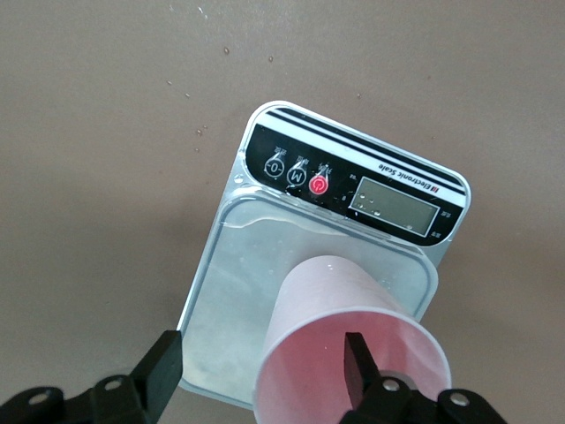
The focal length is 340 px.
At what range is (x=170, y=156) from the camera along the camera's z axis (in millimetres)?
226

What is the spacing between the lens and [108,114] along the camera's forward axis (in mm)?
219

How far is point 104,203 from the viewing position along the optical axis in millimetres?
234

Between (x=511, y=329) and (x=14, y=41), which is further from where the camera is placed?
(x=511, y=329)

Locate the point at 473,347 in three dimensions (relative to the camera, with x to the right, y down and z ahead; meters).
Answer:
(0.148, 0.103, 0.266)

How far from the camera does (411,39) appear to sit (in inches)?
8.16

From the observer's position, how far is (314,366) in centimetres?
19.5

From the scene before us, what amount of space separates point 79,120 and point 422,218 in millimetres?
230

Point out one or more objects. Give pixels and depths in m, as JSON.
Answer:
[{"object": "pink cup", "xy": [309, 367], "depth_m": 0.193}, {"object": "scale", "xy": [265, 291], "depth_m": 0.214}]

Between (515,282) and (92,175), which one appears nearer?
(92,175)

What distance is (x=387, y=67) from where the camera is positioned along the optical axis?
0.21 metres

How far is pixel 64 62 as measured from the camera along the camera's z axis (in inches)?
8.27

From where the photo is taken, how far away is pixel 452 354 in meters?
0.27

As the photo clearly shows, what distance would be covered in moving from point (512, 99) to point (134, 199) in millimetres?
257

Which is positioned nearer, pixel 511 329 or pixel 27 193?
pixel 27 193

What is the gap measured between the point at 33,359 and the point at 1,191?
0.13m

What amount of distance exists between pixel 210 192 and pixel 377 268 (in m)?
0.12

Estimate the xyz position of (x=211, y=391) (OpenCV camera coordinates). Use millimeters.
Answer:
(-51, 121, 235)
